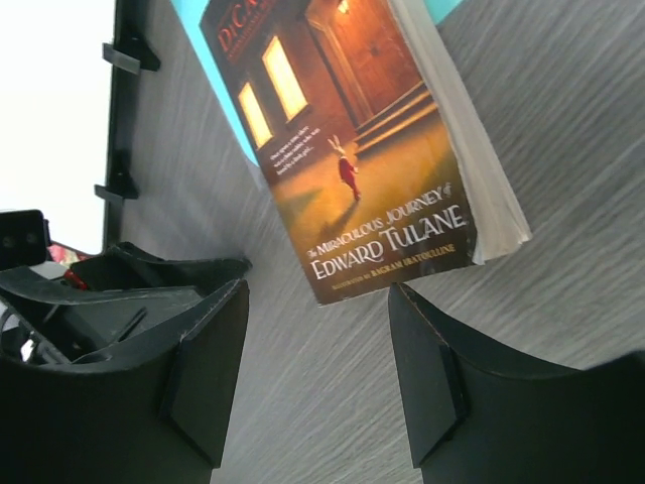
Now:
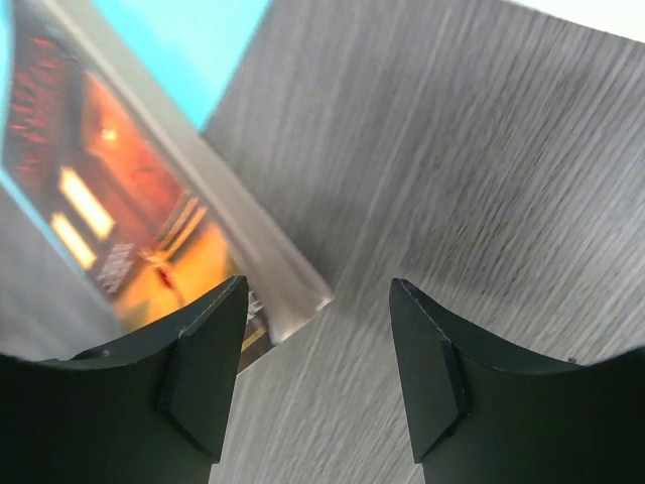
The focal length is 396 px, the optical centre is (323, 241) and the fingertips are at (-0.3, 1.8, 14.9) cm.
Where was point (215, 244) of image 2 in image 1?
[426, 148]
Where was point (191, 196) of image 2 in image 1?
[424, 89]
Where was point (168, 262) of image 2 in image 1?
[359, 156]
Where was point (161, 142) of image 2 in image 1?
[404, 24]
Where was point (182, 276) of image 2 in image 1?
[370, 174]
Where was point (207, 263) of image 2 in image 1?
[407, 166]
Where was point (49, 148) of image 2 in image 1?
[265, 14]
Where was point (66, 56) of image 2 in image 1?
out of view
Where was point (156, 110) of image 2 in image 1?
out of view
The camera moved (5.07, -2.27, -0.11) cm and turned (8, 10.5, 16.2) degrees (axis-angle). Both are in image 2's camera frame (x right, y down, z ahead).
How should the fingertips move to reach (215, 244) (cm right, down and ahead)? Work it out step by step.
In image 1: (426, 148)
Lens distortion: small
Corrected for the turn = (426, 148) rotated by (-8, -10.5, -16.2) degrees = (330, 192)
Disparity in x = 330 − 215 = 115 px
Pixels from centre = 330 − 323 = 7 px
Depth = (focal length × move right − pixels from centre × move ahead) / disparity = (396 × 5.07 − 7 × (-0.11)) / 115 = (2007.72 − (-0.77)) / 115 = 2008.49 / 115 = 17.5 cm
Right of the camera = (x − centre x) × depth / focal length = (215 − 323) × 17.5 / 396 = -4.8 cm
Down from the camera = (y − centre y) × depth / focal length = (244 − 241) × 17.5 / 396 = 0.1 cm
Offset = (right, down, depth) − fingertips = (-4.8, 0.1, 17.5) − (-0.3, 1.8, 14.9) = (-4.5, -1.7, 2.6) cm
Between the fingers? no
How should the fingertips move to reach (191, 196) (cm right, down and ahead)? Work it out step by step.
In image 1: (424, 89)
Lens distortion: small
Corrected for the turn = (424, 89) rotated by (-8, -10.5, -16.2) degrees = (312, 141)
Disparity in x = 312 − 191 = 121 px
Pixels from centre = 312 − 323 = -11 px
Depth = (focal length × move right − pixels from centre × move ahead) / disparity = (396 × 5.07 − (-11) × (-0.11)) / 121 = (2007.72 − 1.21) / 121 = 2006.51 / 121 = 16.6 cm
Right of the camera = (x − centre x) × depth / focal length = (191 − 323) × 16.6 / 396 = -5.5 cm
Down from the camera = (y − centre y) × depth / focal length = (196 − 241) × 16.6 / 396 = -1.9 cm
Offset = (right, down, depth) − fingertips = (-5.5, -1.9, 16.6) − (-0.3, 1.8, 14.9) = (-5.2, -3.7, 1.7) cm
Between the fingers? no
